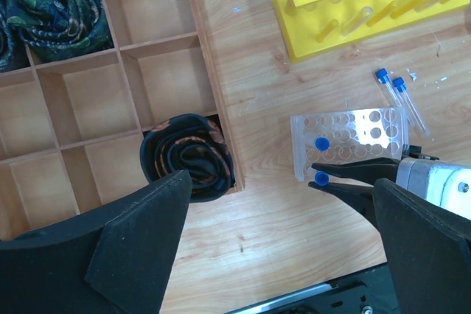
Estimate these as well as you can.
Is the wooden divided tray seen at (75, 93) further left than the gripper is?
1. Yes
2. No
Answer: 1
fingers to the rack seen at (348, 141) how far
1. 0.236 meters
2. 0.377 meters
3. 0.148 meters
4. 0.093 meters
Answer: 1
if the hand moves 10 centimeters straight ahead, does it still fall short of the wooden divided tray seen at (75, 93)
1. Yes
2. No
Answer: 1
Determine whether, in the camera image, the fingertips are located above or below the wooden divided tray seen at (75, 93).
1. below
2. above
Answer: 1
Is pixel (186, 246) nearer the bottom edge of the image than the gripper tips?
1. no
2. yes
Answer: 2
